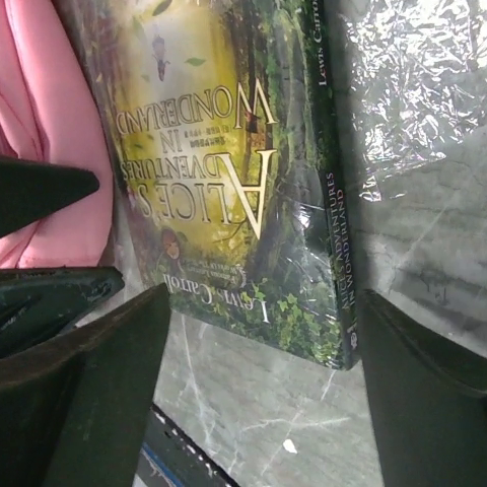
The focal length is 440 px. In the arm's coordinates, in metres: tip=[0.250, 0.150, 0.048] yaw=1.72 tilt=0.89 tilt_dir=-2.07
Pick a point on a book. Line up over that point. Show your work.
Book: pixel (208, 70)
Where the gripper would land: (307, 274)
Gap right in the image ≈ -0.050 m
Gap up in the image ≈ 0.071 m
Image right, in the arm's axes = (cos(yaw), sin(yaw)) = (cos(1.72), sin(1.72)) = (-0.149, 0.989)
Image up, in the arm's axes = (-sin(yaw), cos(yaw)) = (-0.989, -0.149)
Move = gap right * image right + gap up * image up = -0.050 * (-0.149, 0.989) + 0.071 * (-0.989, -0.149) = (-0.063, -0.060) m
Goal = tip + move = (0.250, 0.150) + (-0.063, -0.060) = (0.187, 0.090) m
Length of the move = sqrt((-0.063)^2 + (-0.060)^2) = 0.087 m
Lined up before moving (within 0.02 m)? 0.087 >= 0.02, so no
